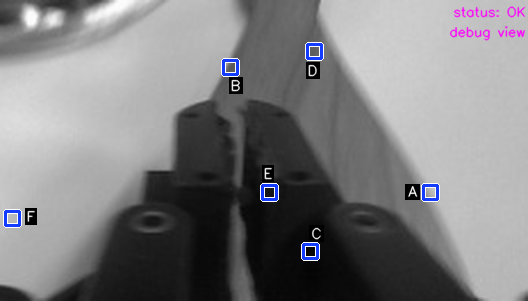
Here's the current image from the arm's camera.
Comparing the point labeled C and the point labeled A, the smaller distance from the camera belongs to the point labeled C.
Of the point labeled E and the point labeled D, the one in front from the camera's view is the point labeled E.
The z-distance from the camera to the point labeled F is 0.127 metres.
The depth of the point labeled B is 0.150 metres.
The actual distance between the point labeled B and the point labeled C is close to 0.083 metres.
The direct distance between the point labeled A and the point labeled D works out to 0.052 metres.
